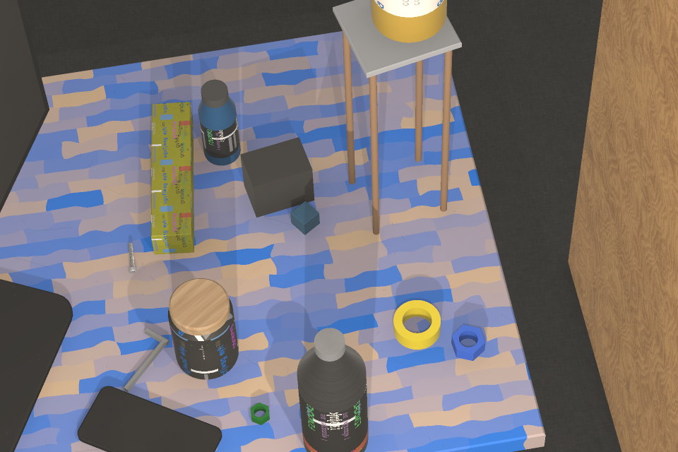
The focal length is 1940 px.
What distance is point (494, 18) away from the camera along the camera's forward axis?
3172 mm

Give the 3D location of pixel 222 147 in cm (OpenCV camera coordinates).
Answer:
(-13.2, -9.0, 221.1)

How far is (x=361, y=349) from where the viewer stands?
2104mm

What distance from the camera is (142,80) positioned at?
7.587 ft

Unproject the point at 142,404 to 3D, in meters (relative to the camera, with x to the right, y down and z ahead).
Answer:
(-0.209, 0.190, 2.065)

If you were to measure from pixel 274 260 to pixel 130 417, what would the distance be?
24.7cm

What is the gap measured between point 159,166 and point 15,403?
0.320 m

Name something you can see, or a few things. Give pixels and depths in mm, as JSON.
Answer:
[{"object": "box", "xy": [172, 179], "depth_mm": 2186}, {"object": "nut", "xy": [259, 408], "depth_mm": 2062}]

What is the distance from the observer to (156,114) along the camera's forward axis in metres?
2.236

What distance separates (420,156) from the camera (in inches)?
87.75

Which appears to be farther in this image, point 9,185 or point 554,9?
point 554,9

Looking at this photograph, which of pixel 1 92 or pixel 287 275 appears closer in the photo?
pixel 1 92

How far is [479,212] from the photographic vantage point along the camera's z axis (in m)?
2.196

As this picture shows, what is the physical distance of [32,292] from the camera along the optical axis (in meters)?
2.144

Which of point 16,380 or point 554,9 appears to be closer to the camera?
point 16,380

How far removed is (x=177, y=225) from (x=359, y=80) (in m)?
0.306

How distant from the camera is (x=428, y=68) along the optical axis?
2310 mm

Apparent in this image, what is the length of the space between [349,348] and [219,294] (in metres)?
0.175
